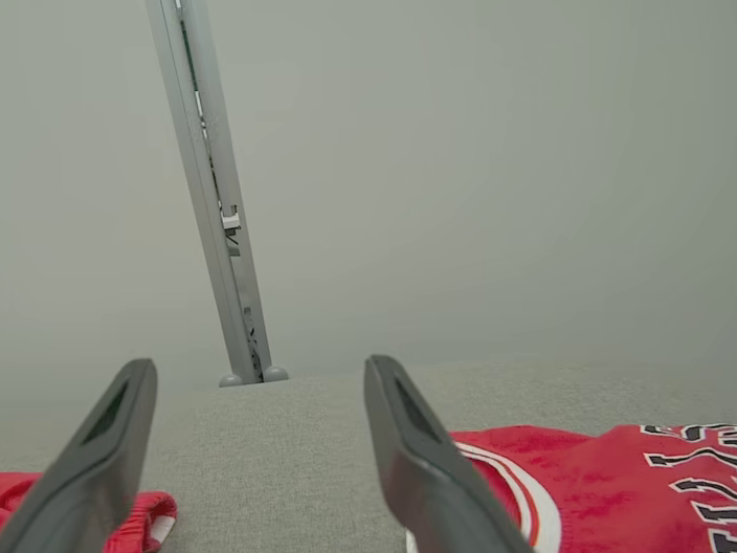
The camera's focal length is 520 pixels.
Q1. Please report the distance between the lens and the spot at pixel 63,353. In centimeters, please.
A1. 72.3 cm

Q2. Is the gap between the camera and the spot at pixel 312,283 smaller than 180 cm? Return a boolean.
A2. True

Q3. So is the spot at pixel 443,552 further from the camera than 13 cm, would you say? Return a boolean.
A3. False

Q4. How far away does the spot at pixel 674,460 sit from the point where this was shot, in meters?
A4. 0.304 m

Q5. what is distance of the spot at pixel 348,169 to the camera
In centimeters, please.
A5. 72.8 cm

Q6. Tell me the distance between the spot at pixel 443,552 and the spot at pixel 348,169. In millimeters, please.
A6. 685 mm

